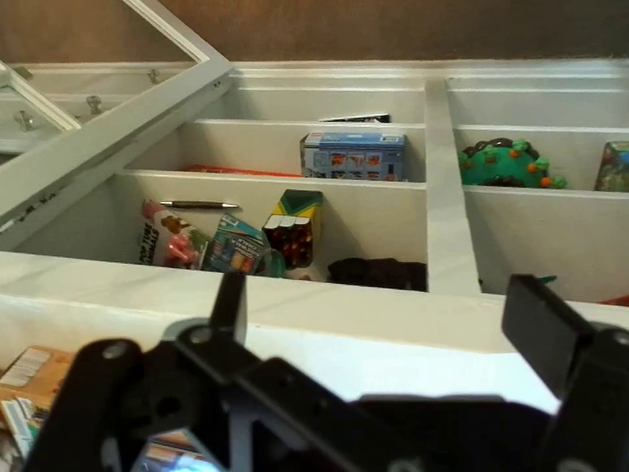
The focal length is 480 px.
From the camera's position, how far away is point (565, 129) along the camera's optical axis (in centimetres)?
91.3

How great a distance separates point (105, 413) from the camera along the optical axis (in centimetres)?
8.6

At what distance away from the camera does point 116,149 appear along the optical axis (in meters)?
0.801

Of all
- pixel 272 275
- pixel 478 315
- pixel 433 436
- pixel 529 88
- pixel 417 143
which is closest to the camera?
pixel 433 436

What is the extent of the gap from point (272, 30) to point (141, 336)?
1119 millimetres

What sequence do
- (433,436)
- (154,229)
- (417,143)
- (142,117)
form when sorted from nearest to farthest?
(433,436) < (154,229) < (142,117) < (417,143)

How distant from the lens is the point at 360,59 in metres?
1.314

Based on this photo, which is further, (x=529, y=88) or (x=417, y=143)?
(x=529, y=88)

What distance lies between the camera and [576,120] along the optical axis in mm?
1164

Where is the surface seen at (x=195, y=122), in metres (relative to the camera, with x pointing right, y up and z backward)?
(-0.256, 0.244, -1.019)

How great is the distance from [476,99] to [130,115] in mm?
799

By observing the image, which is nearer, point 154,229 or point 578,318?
point 578,318

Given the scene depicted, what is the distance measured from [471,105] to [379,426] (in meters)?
1.220

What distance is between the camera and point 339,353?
0.363 meters

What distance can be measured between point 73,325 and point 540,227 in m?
0.615

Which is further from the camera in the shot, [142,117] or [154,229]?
[142,117]

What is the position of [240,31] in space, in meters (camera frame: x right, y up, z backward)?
(-0.208, 0.568, -1.328)

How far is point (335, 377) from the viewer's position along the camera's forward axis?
0.375 meters

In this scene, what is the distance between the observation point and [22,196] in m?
0.581

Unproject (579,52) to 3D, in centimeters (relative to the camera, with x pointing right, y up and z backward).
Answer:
(64.3, 44.9, -122.0)

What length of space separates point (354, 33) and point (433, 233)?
0.918m

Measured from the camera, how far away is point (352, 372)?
1.211 feet
